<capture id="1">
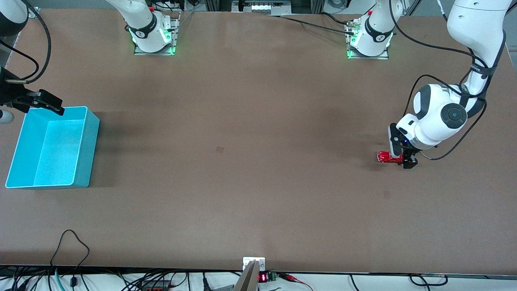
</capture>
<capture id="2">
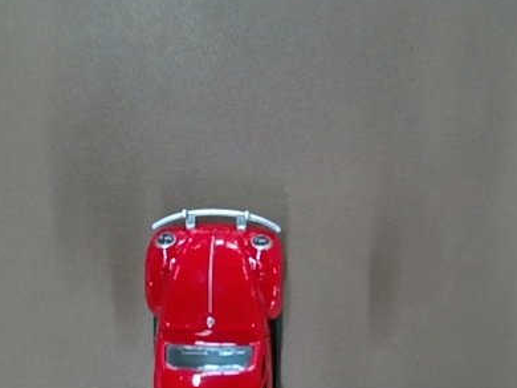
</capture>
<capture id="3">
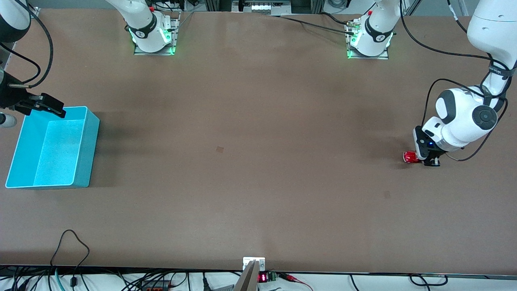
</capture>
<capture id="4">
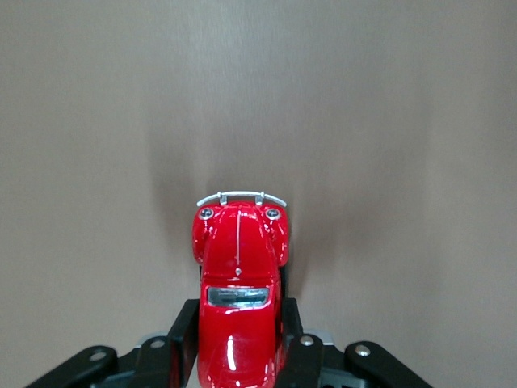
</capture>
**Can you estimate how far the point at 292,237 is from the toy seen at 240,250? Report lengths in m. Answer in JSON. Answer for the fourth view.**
{"result_m": 0.034}

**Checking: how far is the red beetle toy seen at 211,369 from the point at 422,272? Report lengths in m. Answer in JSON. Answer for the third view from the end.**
{"result_m": 0.083}

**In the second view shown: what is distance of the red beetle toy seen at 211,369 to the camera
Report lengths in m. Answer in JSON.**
{"result_m": 0.152}

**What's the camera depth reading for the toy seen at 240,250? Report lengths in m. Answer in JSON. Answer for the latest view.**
{"result_m": 0.137}

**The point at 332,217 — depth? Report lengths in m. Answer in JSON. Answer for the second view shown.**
{"result_m": 0.180}

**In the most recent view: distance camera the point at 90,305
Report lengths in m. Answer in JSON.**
{"result_m": 0.169}

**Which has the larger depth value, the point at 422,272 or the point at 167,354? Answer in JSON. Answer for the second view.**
{"result": "point at 422,272"}

